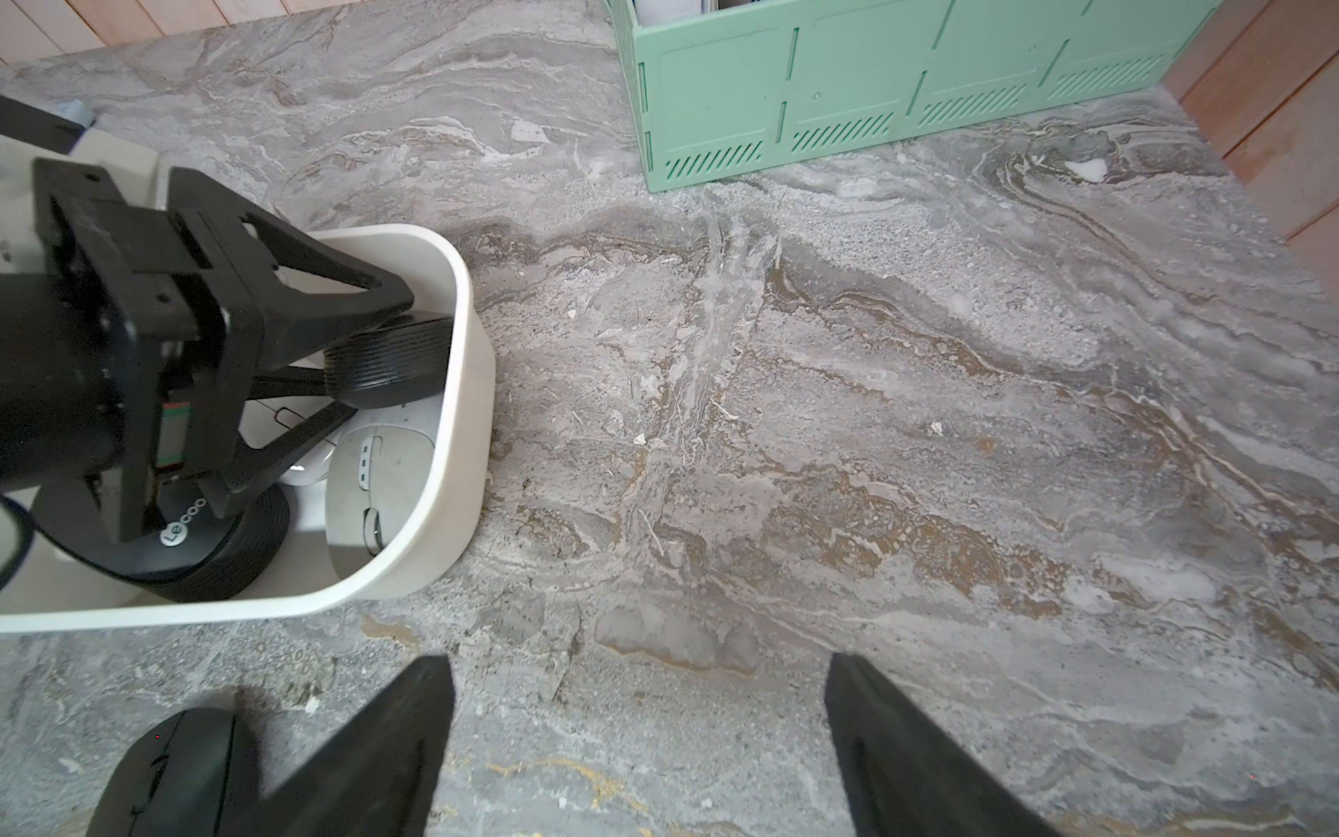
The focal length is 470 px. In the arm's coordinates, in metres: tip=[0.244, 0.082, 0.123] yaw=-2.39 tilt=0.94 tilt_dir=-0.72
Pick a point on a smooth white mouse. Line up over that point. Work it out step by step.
Smooth white mouse: pixel (383, 455)
Where the gripper would land: (681, 674)
Gap right in the picture: about -0.128 m
Gap up in the picture: about 0.080 m
Picture right, in the arm's axes = (cos(yaw), sin(yaw)) = (cos(-2.39), sin(-2.39)) = (-0.731, -0.683)
Picture up, in the arm's axes = (-sin(yaw), cos(yaw)) = (0.683, -0.731)
Move = gap right * picture right + gap up * picture up = -0.128 * (-0.731, -0.683) + 0.080 * (0.683, -0.731) = (0.148, 0.029) m
New position = tip + move = (0.244, 0.082) + (0.148, 0.029) = (0.392, 0.111) m
Length of the move = sqrt(0.148^2 + 0.029^2) = 0.151 m
Lined up to begin with (within 0.02 m)? 0.151 >= 0.02, so no
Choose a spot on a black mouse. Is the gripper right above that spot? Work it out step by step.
Black mouse: pixel (183, 782)
Where the gripper would land: (681, 674)
Gap right in the picture: about -0.193 m
Gap up in the picture: about -0.038 m
Picture right, in the arm's axes = (cos(yaw), sin(yaw)) = (cos(-2.39), sin(-2.39)) = (-0.731, -0.683)
Picture up, in the arm's axes = (-sin(yaw), cos(yaw)) = (0.683, -0.731)
Move = gap right * picture right + gap up * picture up = -0.193 * (-0.731, -0.683) + (-0.038) * (0.683, -0.731) = (0.115, 0.160) m
New position = tip + move = (0.244, 0.082) + (0.115, 0.160) = (0.359, 0.242) m
Length of the move = sqrt(0.115^2 + 0.160^2) = 0.197 m
Lined up (within 0.02 m)? 0.197 >= 0.02, so no
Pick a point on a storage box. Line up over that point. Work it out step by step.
Storage box: pixel (769, 82)
Where the gripper would land: (681, 674)
Gap right in the picture: about 0.059 m
Gap up in the picture: about 0.272 m
Picture right, in the arm's axes = (cos(yaw), sin(yaw)) = (cos(-2.39), sin(-2.39)) = (-0.731, -0.683)
Picture up, in the arm's axes = (-sin(yaw), cos(yaw)) = (0.683, -0.731)
Move = gap right * picture right + gap up * picture up = 0.059 * (-0.731, -0.683) + 0.272 * (0.683, -0.731) = (0.143, -0.239) m
New position = tip + move = (0.244, 0.082) + (0.143, -0.239) = (0.387, -0.157) m
Length of the move = sqrt(0.143^2 + (-0.239)^2) = 0.279 m
Lined up to begin with (within 0.02 m)? 0.279 >= 0.02, so no
